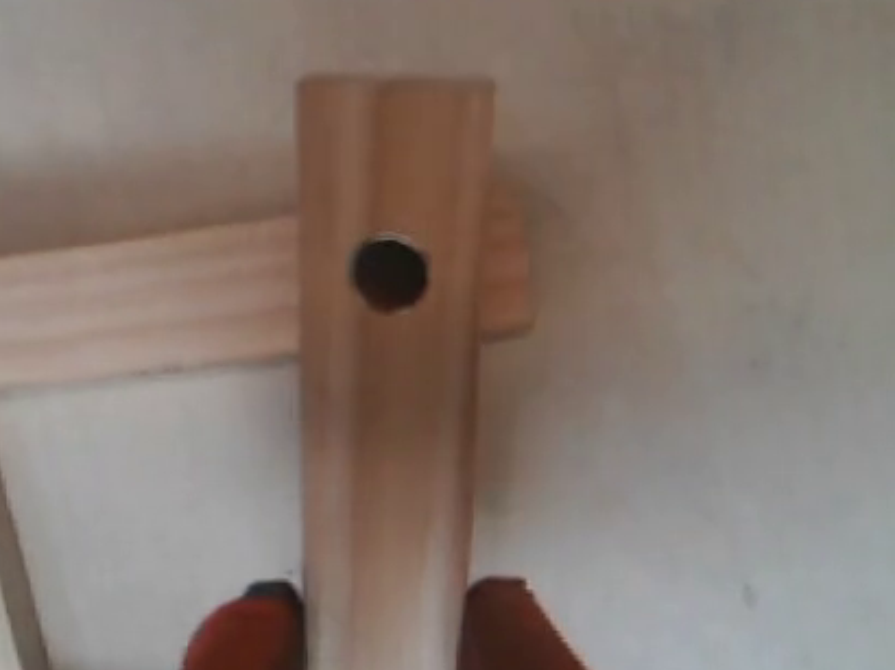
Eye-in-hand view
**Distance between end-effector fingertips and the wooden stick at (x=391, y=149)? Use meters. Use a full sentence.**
The gap from the gripper tips to the wooden stick at (x=391, y=149) is around 0.057 meters.

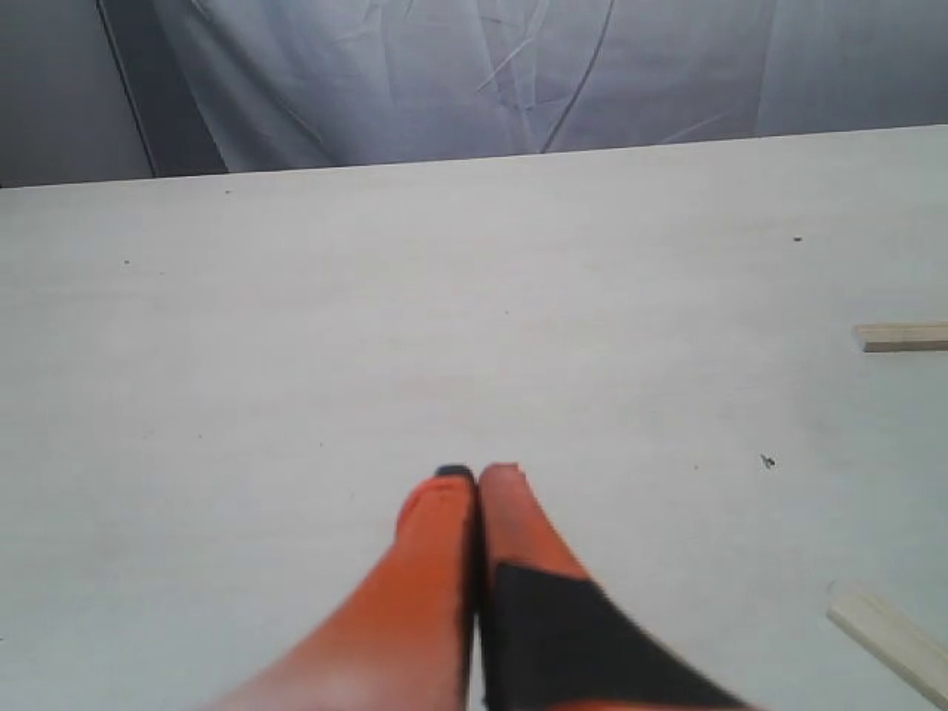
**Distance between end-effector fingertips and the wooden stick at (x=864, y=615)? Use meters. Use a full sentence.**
The gap from the gripper tips to the wooden stick at (x=864, y=615) is around 0.234 meters.

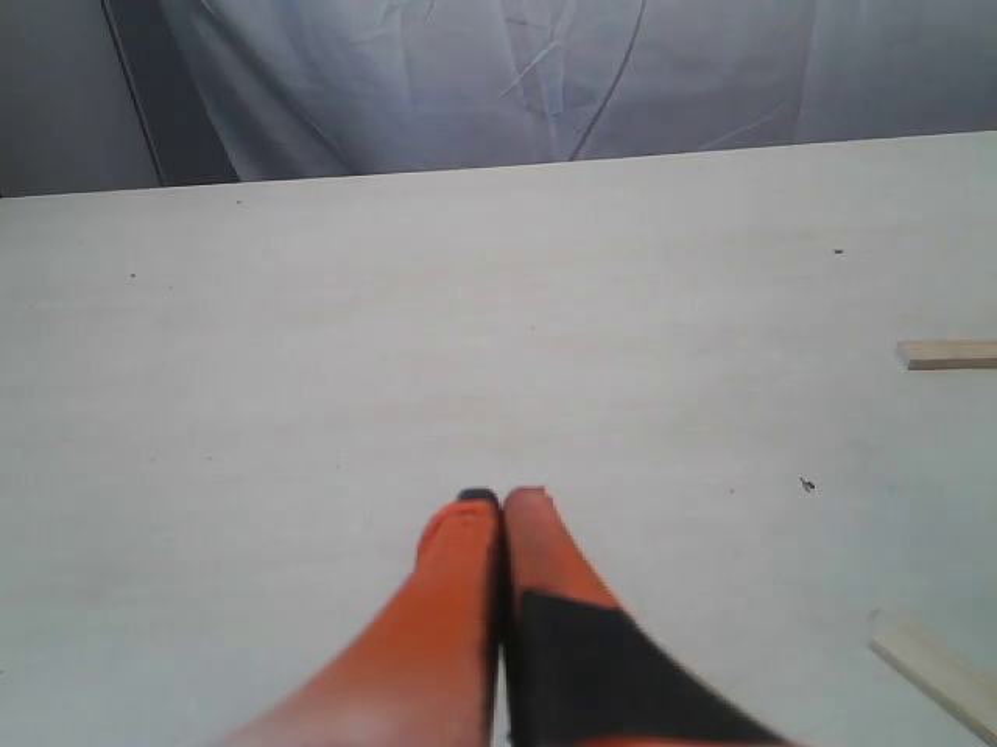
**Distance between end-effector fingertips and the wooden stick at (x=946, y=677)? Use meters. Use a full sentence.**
The gap from the gripper tips to the wooden stick at (x=946, y=677) is around 0.235 meters.

